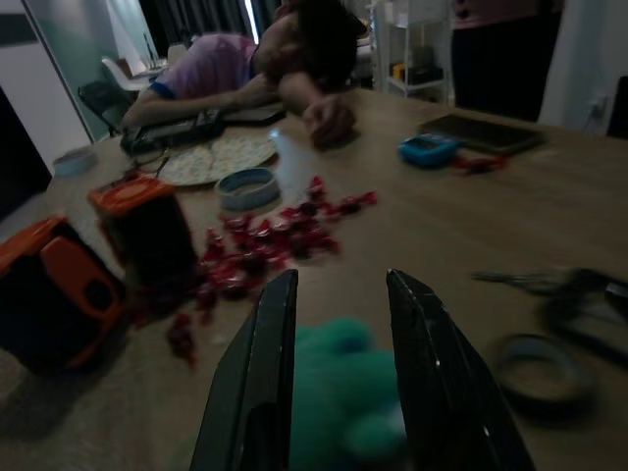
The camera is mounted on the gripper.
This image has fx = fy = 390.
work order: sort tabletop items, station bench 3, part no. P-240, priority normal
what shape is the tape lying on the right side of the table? a round ring
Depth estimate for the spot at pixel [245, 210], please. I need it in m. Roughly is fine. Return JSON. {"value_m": 0.47}
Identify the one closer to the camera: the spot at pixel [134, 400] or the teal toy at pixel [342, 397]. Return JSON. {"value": "teal toy at pixel [342, 397]"}
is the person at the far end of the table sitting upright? no, they're slumped over it
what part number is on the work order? P-240
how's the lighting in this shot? it's pretty dim, with most of the table in low light.
